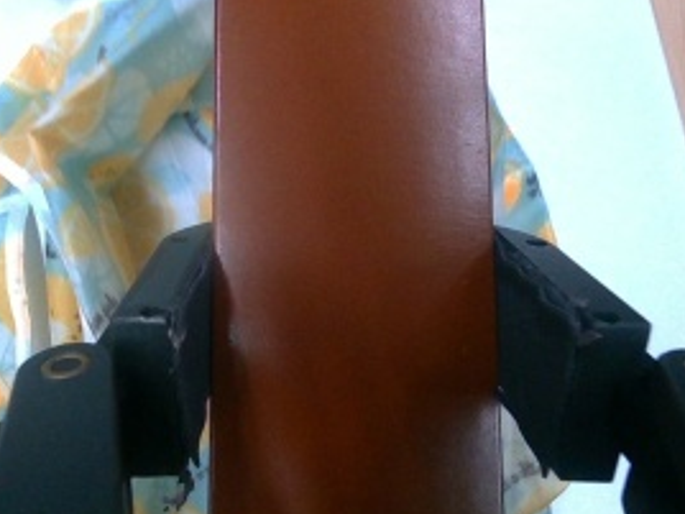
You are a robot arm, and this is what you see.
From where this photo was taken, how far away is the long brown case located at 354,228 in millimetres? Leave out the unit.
80
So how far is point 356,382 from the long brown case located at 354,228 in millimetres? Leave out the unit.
22
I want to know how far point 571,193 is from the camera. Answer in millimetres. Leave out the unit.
315
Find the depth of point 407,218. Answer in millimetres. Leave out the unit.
81
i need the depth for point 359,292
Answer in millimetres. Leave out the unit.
79
